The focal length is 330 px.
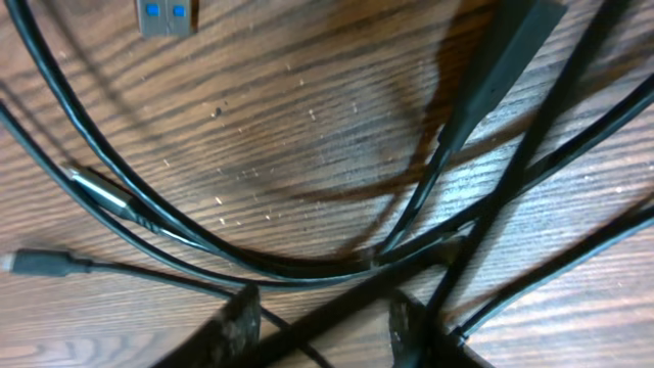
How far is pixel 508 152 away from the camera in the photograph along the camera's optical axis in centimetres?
9.4

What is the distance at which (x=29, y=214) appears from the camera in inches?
6.18

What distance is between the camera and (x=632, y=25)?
72 millimetres

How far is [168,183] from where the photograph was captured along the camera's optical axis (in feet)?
0.416

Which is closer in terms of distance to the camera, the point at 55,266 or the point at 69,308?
the point at 55,266

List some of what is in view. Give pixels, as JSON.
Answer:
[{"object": "cables", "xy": [499, 62]}]

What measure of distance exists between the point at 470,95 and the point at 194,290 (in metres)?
0.154

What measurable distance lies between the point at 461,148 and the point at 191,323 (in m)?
0.178

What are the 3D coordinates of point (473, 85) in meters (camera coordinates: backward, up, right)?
(-0.075, 0.023, 0.033)

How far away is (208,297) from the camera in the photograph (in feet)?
0.565

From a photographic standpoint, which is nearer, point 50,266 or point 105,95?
point 105,95

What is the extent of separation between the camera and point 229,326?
68 millimetres

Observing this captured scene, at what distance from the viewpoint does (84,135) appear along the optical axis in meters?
0.112

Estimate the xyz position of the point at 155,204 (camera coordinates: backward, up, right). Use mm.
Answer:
(-129, -8, -67)

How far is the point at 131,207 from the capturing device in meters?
0.133

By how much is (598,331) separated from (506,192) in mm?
84

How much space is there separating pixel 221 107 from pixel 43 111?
0.069m

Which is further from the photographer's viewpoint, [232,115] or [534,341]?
[534,341]
